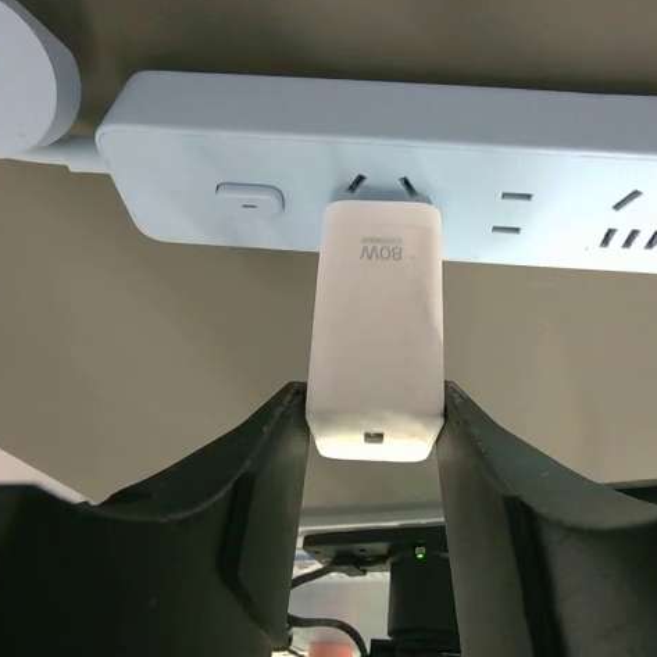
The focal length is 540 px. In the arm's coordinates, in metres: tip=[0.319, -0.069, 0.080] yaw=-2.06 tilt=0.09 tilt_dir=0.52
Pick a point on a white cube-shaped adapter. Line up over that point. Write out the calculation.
White cube-shaped adapter: pixel (377, 343)
Where the gripper would land: (370, 394)
Gap right in the image ≈ 0.002 m
Gap up in the image ≈ 0.024 m
Image right, in the arm's axes = (cos(yaw), sin(yaw)) = (cos(-2.06), sin(-2.06)) = (-0.470, -0.883)
Image up, in the arm's axes = (-sin(yaw), cos(yaw)) = (0.883, -0.470)
Move = gap right × image right + gap up × image up = 0.002 × (-0.470, -0.883) + 0.024 × (0.883, -0.470) = (0.020, -0.013) m
New position = tip + move = (0.319, -0.069) + (0.020, -0.013) = (0.339, -0.082) m
Distance to move = √(0.020² + (-0.013)²) = 0.024 m
Lined up to begin with (within 0.02 m)? 0.024 ≥ 0.02, so no
